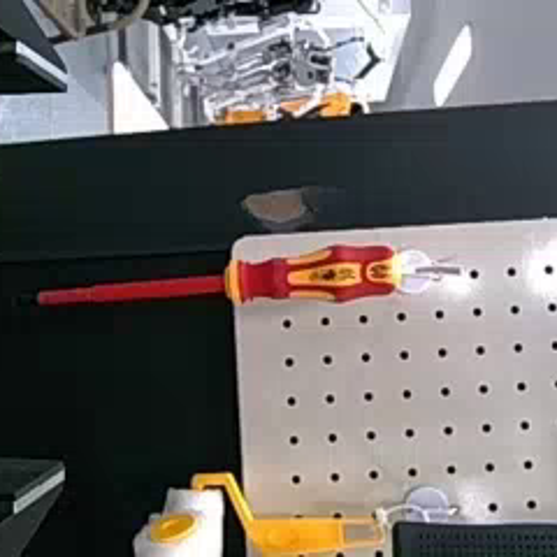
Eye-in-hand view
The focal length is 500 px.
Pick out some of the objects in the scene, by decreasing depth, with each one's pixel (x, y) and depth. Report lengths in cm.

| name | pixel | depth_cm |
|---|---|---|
| pile of metal parts | [284, 70] | 359.5 |
| white plastic hook | [430, 504] | 37.8 |
| white plastic hook | [418, 270] | 34.8 |
| red yellow screwdriver | [333, 272] | 29.5 |

